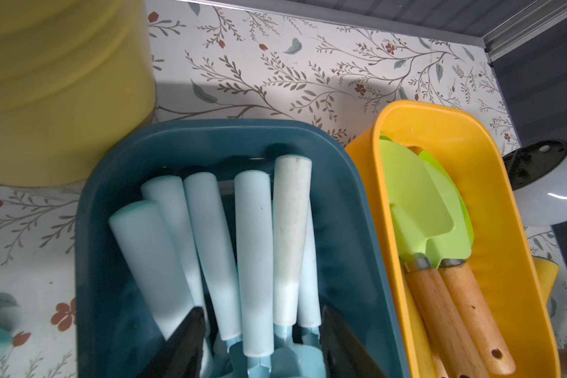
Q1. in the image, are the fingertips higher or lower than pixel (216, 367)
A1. higher

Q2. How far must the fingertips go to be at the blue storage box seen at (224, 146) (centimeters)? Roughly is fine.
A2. 9cm

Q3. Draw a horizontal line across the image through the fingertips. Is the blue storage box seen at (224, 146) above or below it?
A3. above

